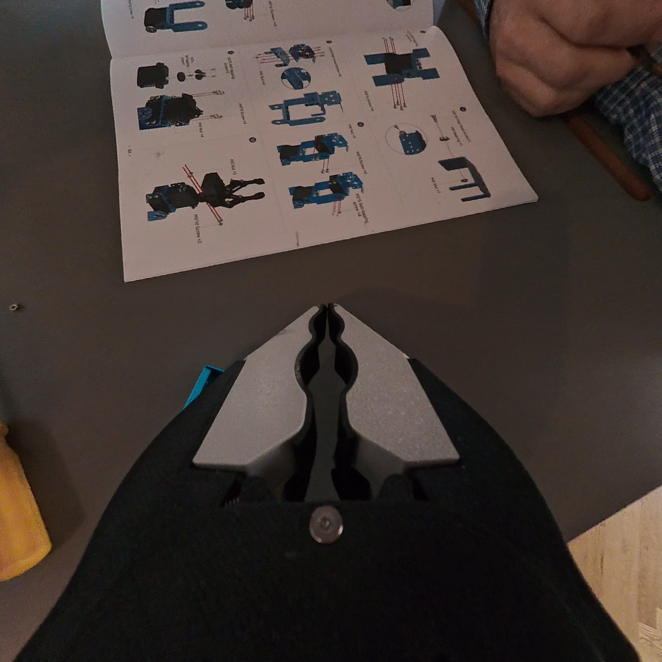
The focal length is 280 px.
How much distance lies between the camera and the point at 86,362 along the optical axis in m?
0.152

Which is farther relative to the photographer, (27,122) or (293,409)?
(27,122)

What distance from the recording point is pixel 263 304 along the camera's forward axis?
16.8 cm

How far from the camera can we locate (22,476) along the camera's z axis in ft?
0.426

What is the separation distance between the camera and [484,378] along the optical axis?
0.528 ft

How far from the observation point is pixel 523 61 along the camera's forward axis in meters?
0.197

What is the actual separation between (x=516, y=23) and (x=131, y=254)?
0.300 metres

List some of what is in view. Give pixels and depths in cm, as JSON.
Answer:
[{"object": "tiny nut", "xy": [14, 307], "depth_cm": 15.9}, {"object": "booklet", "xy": [286, 143], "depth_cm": 20.8}, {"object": "orange screwdriver handle", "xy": [18, 509], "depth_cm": 12.0}]

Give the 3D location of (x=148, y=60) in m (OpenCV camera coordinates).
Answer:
(-0.148, -0.220, 0.226)

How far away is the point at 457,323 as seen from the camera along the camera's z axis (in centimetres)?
17.0

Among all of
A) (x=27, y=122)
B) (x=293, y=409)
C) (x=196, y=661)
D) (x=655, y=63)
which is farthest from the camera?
(x=27, y=122)

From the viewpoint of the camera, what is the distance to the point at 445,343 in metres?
0.166

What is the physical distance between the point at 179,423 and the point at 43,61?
33.9cm

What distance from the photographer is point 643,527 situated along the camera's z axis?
1109mm

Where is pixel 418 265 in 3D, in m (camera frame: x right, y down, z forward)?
(0.057, -0.043, 0.182)

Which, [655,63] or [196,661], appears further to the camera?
[655,63]

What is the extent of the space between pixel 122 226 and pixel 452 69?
0.969 feet

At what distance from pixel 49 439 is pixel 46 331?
0.060m
